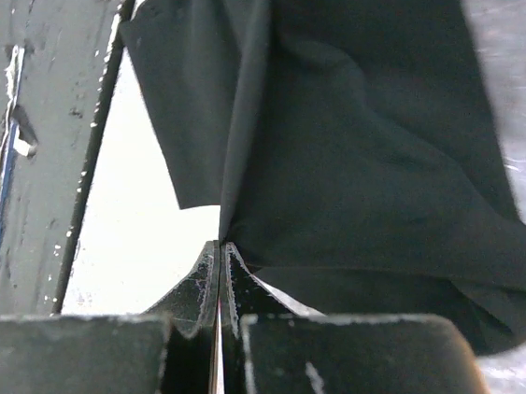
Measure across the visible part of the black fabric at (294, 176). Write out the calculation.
Real size ≈ 15.6 cm
Edges: (185, 208), (492, 120)
Size in pixels = √((492 - 185)² + (208 - 120)²) = 319 px
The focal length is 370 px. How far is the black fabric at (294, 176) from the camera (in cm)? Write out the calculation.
Depth = focal length × real size / size in pixels = 370 × 15.6 / 319 = 18.1 cm
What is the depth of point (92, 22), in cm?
21.6
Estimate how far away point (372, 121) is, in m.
0.166
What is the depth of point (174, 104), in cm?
20.8
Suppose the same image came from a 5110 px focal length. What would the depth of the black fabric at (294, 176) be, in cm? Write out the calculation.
Depth = focal length × real size / size in pixels = 5110 × 15.6 / 319 = 249.9 cm
